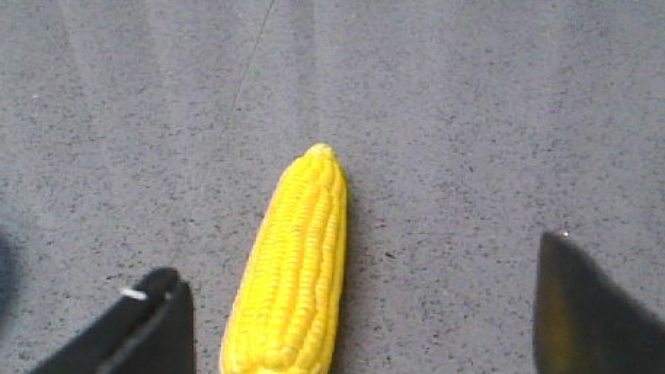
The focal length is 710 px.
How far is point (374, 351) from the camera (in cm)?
35.8
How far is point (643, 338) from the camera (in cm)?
8.6
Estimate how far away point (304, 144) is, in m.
0.505
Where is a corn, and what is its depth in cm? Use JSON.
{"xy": [277, 349], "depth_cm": 30.4}
